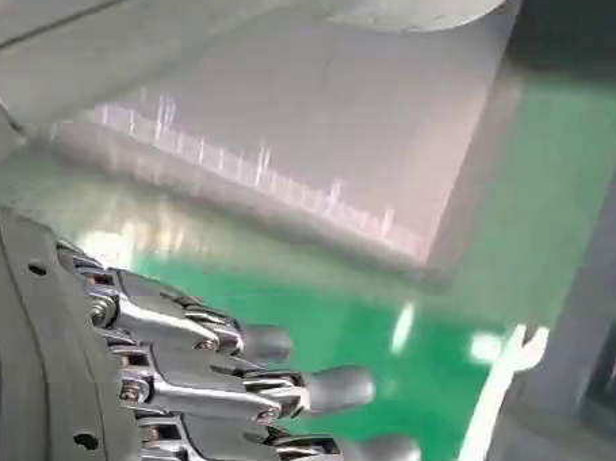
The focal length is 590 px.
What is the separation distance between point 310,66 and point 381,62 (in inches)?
1.83

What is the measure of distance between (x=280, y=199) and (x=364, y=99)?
2.51 inches

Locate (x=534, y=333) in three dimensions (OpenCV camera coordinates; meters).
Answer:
(0.250, 0.113, 0.627)

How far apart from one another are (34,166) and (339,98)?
0.418 ft

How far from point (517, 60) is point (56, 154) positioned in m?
0.28

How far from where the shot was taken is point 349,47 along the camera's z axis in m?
0.26

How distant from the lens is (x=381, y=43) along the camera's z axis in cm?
27.0

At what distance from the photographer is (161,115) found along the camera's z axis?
20.1 cm

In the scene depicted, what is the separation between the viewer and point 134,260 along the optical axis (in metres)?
0.24

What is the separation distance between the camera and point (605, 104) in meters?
0.59

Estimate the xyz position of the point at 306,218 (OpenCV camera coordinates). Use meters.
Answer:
(0.000, -0.005, 0.267)

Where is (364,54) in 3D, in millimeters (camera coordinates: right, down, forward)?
(26, -78, 264)

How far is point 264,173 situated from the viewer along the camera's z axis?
0.791ft

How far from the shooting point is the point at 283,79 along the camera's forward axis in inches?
9.21

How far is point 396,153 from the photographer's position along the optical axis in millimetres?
301

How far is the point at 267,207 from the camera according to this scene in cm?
24.8
